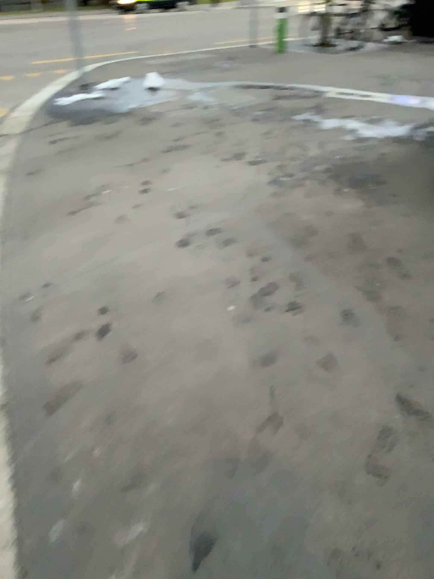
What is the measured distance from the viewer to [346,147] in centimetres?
437

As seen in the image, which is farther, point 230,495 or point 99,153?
point 99,153

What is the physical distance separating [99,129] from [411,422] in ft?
14.0

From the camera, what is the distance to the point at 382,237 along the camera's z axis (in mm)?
2859

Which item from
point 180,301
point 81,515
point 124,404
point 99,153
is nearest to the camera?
point 81,515

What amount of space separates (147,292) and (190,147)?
239 cm

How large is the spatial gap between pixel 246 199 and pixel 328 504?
7.59 ft

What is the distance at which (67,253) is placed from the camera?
2732mm

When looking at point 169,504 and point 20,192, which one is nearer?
point 169,504

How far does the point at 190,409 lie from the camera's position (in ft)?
5.73

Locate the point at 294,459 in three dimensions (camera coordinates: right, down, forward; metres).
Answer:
(0.25, 0.57, 1.56)

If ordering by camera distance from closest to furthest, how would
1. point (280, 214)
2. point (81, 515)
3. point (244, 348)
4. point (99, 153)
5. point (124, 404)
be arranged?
point (81, 515) < point (124, 404) < point (244, 348) < point (280, 214) < point (99, 153)

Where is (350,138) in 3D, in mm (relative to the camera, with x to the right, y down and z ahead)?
(1298, -1403, 4609)

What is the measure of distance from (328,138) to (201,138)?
1.23m

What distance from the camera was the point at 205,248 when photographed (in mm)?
2746

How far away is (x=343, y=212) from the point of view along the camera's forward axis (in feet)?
10.4

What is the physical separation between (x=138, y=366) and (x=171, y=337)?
0.73ft

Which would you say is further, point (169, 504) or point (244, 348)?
point (244, 348)

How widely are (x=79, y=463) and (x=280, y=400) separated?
736mm

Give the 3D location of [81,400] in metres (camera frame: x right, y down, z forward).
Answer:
(-0.51, 0.44, 1.79)

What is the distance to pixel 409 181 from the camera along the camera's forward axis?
3660 millimetres

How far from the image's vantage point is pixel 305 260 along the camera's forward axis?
104 inches

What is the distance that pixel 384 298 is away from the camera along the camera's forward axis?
2.31m
